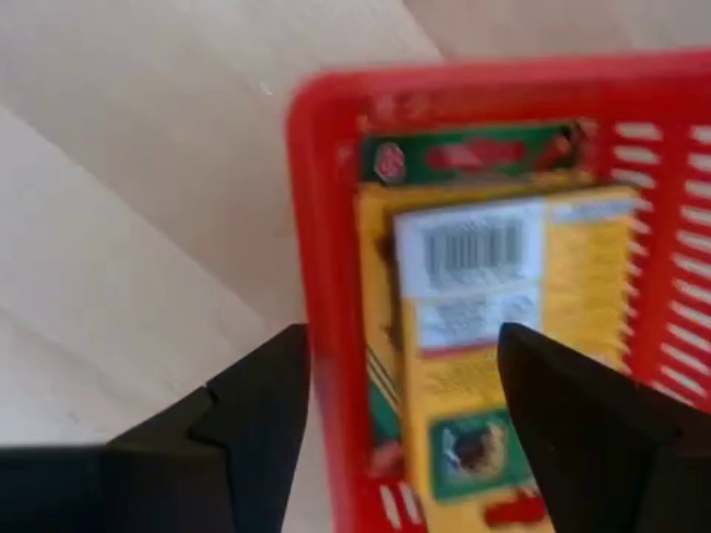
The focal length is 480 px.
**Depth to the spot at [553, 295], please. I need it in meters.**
0.132 m

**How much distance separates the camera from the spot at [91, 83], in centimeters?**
12.2 cm

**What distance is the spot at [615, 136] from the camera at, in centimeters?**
13.7 cm

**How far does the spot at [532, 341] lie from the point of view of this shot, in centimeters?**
9.5 cm

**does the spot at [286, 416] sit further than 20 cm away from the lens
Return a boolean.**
false

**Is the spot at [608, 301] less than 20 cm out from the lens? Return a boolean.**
true

